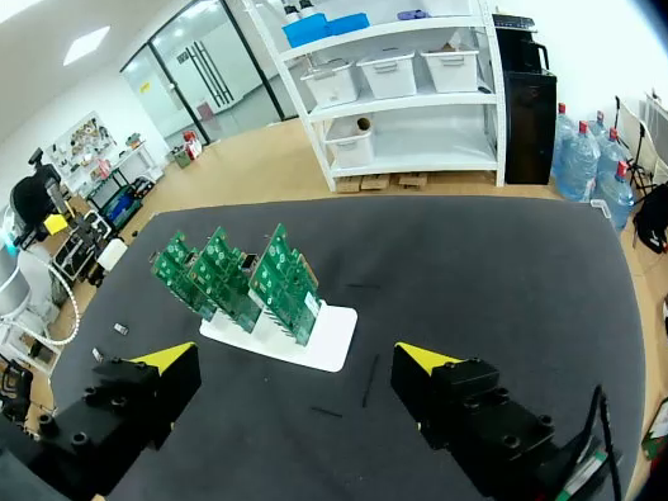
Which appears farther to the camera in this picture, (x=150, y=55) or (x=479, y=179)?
(x=150, y=55)

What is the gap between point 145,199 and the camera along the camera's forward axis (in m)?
3.353

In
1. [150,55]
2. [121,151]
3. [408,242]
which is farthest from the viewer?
[121,151]

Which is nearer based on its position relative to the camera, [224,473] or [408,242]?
[224,473]

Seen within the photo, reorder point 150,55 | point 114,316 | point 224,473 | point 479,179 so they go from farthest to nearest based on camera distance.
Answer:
point 150,55 > point 479,179 > point 114,316 > point 224,473

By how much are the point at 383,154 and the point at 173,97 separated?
384.1 cm

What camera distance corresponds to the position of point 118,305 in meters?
0.484

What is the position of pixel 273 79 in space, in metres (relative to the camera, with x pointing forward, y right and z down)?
(2.865, -0.720, -2.206)

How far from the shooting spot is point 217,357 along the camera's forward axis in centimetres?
32.3

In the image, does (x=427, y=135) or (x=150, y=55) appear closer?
(x=427, y=135)

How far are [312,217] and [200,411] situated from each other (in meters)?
0.357

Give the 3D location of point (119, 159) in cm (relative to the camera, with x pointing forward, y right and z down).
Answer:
(312.6, -342.0, -152.8)

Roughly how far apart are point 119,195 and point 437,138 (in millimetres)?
4079

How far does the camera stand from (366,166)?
159.0cm

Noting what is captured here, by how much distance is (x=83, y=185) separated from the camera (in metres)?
2.575

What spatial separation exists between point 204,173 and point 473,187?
3.014 meters

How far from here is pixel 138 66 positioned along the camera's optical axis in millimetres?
2751

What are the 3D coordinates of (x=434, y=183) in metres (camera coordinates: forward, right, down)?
(1.582, 0.641, -0.423)

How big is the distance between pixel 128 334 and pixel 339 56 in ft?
6.114

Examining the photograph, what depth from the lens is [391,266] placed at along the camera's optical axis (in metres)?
0.345

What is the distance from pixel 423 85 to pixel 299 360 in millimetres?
1535

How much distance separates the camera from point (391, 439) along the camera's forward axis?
0.665ft

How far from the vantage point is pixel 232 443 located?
23.2 cm
